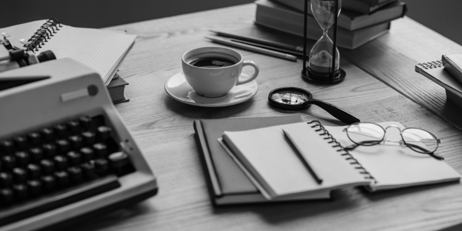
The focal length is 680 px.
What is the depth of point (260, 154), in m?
0.85
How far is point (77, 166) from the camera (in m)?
0.79
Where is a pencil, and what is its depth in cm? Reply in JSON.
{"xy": [260, 41], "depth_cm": 121.4}
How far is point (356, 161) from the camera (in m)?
0.85
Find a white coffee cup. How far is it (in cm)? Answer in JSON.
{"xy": [215, 74], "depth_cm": 97.7}
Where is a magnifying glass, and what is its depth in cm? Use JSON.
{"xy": [304, 102], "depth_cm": 99.7}
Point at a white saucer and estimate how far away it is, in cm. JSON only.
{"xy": [195, 99], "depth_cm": 100.6}
